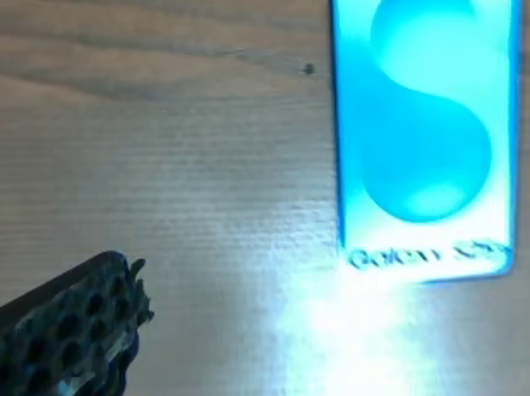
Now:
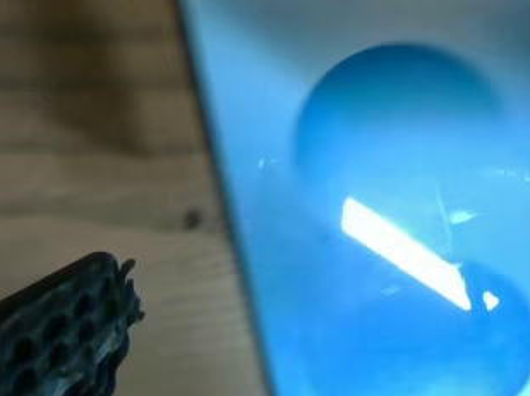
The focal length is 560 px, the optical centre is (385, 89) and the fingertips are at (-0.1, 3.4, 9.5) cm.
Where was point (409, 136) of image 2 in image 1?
[431, 27]
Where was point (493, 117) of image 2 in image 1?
[474, 23]
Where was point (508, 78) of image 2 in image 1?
[482, 2]
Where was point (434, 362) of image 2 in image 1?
[434, 169]
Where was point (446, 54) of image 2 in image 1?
out of view
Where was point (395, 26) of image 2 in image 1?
out of view
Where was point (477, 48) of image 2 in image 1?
out of view
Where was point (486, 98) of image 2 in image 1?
[471, 12]
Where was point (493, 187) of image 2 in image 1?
[471, 61]
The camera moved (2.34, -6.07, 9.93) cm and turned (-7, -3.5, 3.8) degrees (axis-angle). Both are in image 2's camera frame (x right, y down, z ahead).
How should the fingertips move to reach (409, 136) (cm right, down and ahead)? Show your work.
In image 1: (431, 27)
Lens distortion: small
Without the rotation = (431, 27) rotated by (7, 3.5, -3.8) degrees = (460, -48)
Disparity in y = -48 - 136 = -184 px
Pixels from centre = -48 - 89 = -137 px
Depth = (focal length * move down - pixels from centre * move ahead) / disparity = (560 * (-6.07) - (-137) * 9.93) / (-184) = (-3399.2 - (-1360.41)) / (-184) = -2038.79 / (-184) = 11.1 cm
Right of the camera = (x - centre x) * depth / focal length = (409 - 385) * 11.1 / 560 = 0.5 cm
Down from the camera = (y - centre y) * depth / focal length = (136 - 89) * 11.1 / 560 = 0.9 cm
Offset = (right, down, depth) - fingertips = (0.5, 0.9, 11.1) - (-0.1, 3.4, 9.5) = (0.6, -2.5, 1.6) cm
Between the fingers? no
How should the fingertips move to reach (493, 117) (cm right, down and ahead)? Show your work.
In image 1: (474, 23)
Lens distortion: small
Without the rotation = (474, 23) rotated by (7, 3.5, -3.8) degrees = (505, -56)
Disparity in y = -56 - 117 = -173 px
Pixels from centre = -56 - 89 = -145 px
Depth = (focal length * move down - pixels from centre * move ahead) / disparity = (560 * (-6.07) - (-145) * 9.93) / (-173) = (-3399.2 - (-1439.85)) / (-173) = -1959.35 / (-173) = 11.3 cm
Right of the camera = (x - centre x) * depth / focal length = (493 - 385) * 11.3 / 560 = 2.2 cm
Down from the camera = (y - centre y) * depth / focal length = (117 - 89) * 11.3 / 560 = 0.6 cm
Offset = (right, down, depth) - fingertips = (2.2, 0.6, 11.3) - (-0.1, 3.4, 9.5) = (2.3, -2.8, 1.8) cm
Between the fingers? no
